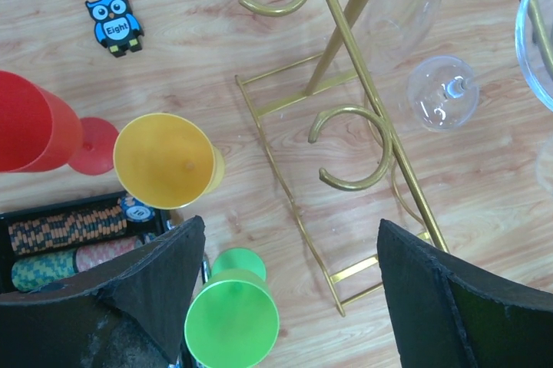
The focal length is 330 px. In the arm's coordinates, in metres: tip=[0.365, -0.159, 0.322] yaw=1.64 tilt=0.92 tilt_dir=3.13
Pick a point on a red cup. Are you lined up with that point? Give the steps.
Red cup: pixel (21, 124)
Where the gripper would land if it went straight down: (265, 205)
Error right in the picture ≈ -0.243 m
Error up in the picture ≈ 0.081 m
Picture right, in the arm's axes = (cos(yaw), sin(yaw)) = (cos(1.64), sin(1.64)) = (-0.069, 0.998)
Picture up, in the arm's axes = (-sin(yaw), cos(yaw)) = (-0.998, -0.069)
Move = error right × picture right + error up × picture up = -0.243 × (-0.069, 0.998) + 0.081 × (-0.998, -0.069) = (-0.064, -0.248) m
New position = tip + move = (0.365, -0.159) + (-0.064, -0.248) = (0.301, -0.407) m
Length of the move = √((-0.064)² + (-0.248)²) = 0.256 m
Lined up (within 0.02 m)? 0.256 ≥ 0.02, so no
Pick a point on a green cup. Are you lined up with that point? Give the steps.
Green cup: pixel (233, 317)
Where the gripper would land if it went straight down: (265, 205)
Error right in the picture ≈ -0.036 m
Error up in the picture ≈ -0.119 m
Picture right, in the arm's axes = (cos(yaw), sin(yaw)) = (cos(1.64), sin(1.64)) = (-0.069, 0.998)
Picture up, in the arm's axes = (-sin(yaw), cos(yaw)) = (-0.998, -0.069)
Move = error right × picture right + error up × picture up = -0.036 × (-0.069, 0.998) + (-0.119) × (-0.998, -0.069) = (0.121, -0.028) m
New position = tip + move = (0.365, -0.159) + (0.121, -0.028) = (0.486, -0.187) m
Length of the move = √(0.121² + (-0.028)²) = 0.124 m
Lined up (within 0.02 m)? 0.124 ≥ 0.02, so no
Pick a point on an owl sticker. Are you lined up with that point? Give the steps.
Owl sticker: pixel (117, 28)
Where the gripper would land if it went straight down: (265, 205)
Error right in the picture ≈ -0.187 m
Error up in the picture ≈ 0.220 m
Picture right, in the arm's axes = (cos(yaw), sin(yaw)) = (cos(1.64), sin(1.64)) = (-0.069, 0.998)
Picture up, in the arm's axes = (-sin(yaw), cos(yaw)) = (-0.998, -0.069)
Move = error right × picture right + error up × picture up = -0.187 × (-0.069, 0.998) + 0.220 × (-0.998, -0.069) = (-0.207, -0.202) m
New position = tip + move = (0.365, -0.159) + (-0.207, -0.202) = (0.158, -0.361) m
Length of the move = √((-0.207)² + (-0.202)²) = 0.289 m
Lined up (within 0.02 m)? 0.289 ≥ 0.02, so no
